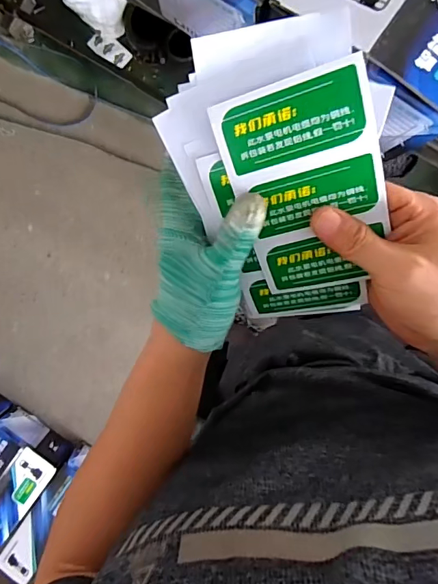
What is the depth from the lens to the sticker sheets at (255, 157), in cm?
31.1
